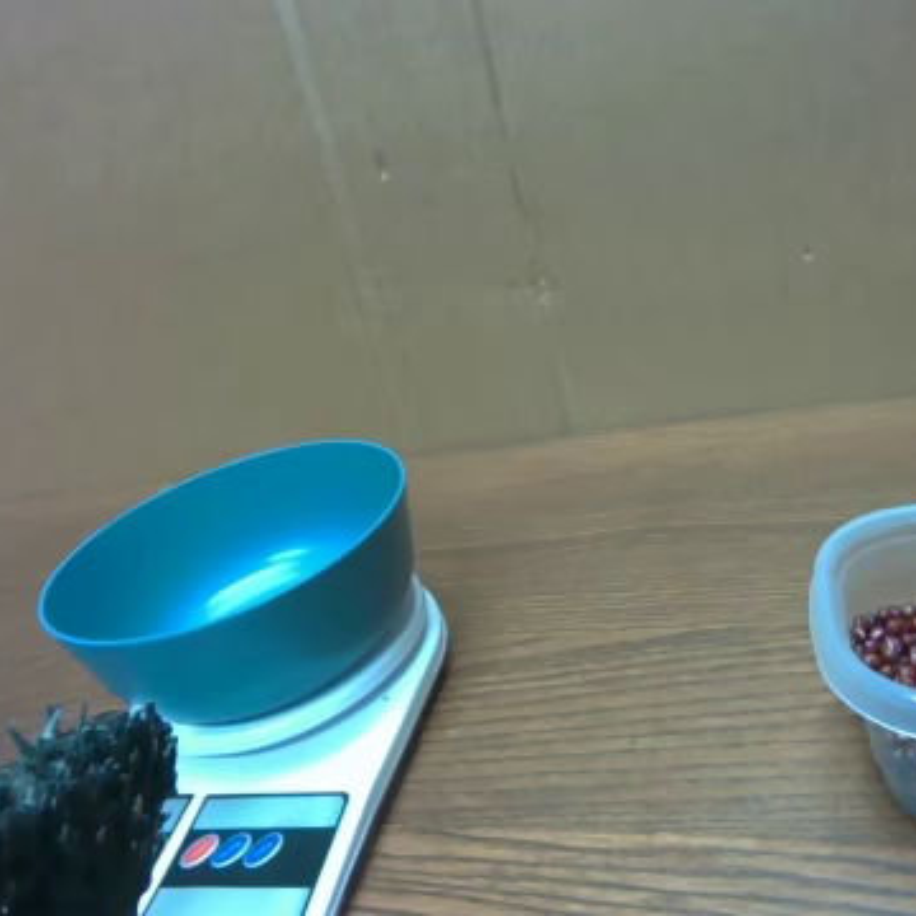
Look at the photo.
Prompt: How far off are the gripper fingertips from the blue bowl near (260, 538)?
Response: 40.0 centimeters

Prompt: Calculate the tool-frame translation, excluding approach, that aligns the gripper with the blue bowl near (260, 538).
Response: 17.7 centimeters left, 16.0 centimeters down

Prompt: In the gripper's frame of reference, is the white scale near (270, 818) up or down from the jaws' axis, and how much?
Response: 19.4 centimeters down

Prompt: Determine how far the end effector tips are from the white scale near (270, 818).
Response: 28.2 centimeters

